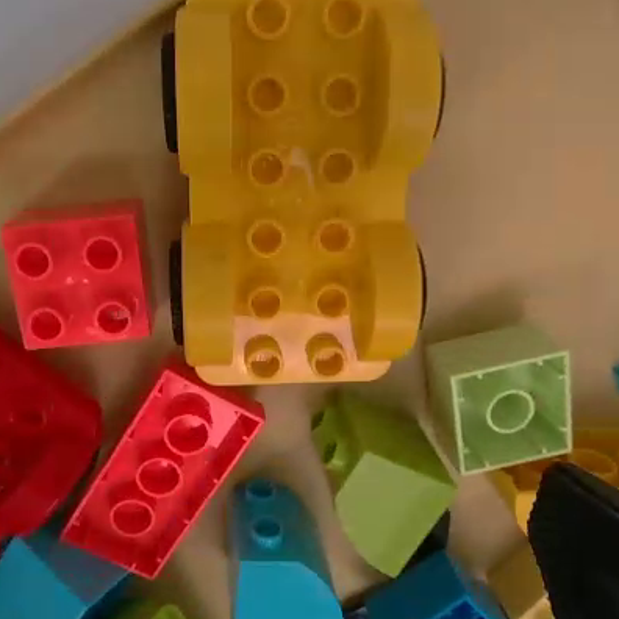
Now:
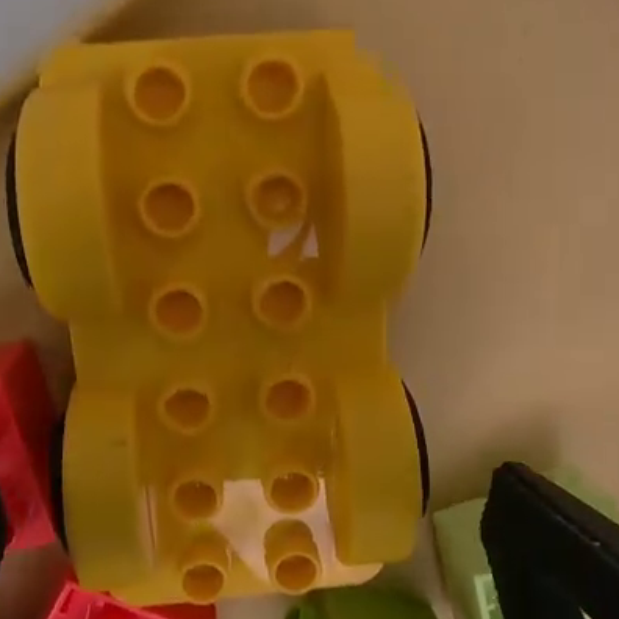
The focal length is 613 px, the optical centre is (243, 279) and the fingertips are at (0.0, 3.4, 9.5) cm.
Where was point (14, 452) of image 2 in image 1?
[134, 269]
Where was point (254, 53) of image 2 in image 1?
out of view
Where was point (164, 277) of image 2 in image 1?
[260, 144]
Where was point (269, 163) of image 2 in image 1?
[337, 69]
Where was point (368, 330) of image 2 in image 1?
[393, 191]
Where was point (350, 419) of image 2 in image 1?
[374, 252]
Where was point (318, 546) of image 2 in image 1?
[345, 350]
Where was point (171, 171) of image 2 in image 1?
[271, 70]
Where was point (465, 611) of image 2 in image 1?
[442, 421]
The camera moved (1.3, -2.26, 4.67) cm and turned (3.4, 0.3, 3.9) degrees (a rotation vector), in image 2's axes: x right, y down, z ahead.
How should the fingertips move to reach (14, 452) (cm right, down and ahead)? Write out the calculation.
Same point in image 1: (134, 269)
Lens distortion: small
Corrected for the turn = (134, 269) rotated by (-3.4, -0.3, -3.9) degrees = (131, 313)
Parallax in y = 313 - 452 = -139 px
Pixels from centre = 313 - 279 = 34 px
Depth = (focal length × move down - pixels from centre × move ahead) / parallax = (613 × (-2.26) - 34 × 4.67) / (-139) = (-1385.38 - 158.78) / (-139) = -1544.16 / (-139) = 11.1 cm
Right of the camera = (x - centre x) × depth / focal length = (14 - 243) × 11.1 / 613 = -4.1 cm
Down from the camera = (y - centre y) × depth / focal length = (452 - 279) × 11.1 / 613 = 3.1 cm
Offset = (right, down, depth) - fingertips = (-4.1, 3.1, 11.1) - (0.0, 3.4, 9.5) = (-4.1, -0.3, 1.6) cm
Would closing now pinch that exact spot? no
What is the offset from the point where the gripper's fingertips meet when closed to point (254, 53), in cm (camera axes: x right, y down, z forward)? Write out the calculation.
Same point in image 1: out of view, so can't triangulate
Depth by eye ≈ 8.6 cm
Right of the camera = (x - centre x) × depth / focal length = (254 - 243) × 8.6 / 613 = 0.2 cm
Down from the camera = (y - centre y) × depth / focal length = (53 - 279) × 8.6 / 613 = -3.2 cm
Offset = (right, down, depth) - fingertips = (0.2, -3.2, 8.6) - (0.0, 3.4, 9.5) = (0.2, -6.6, -0.9) cm
Would closing now pinch that exact spot? no
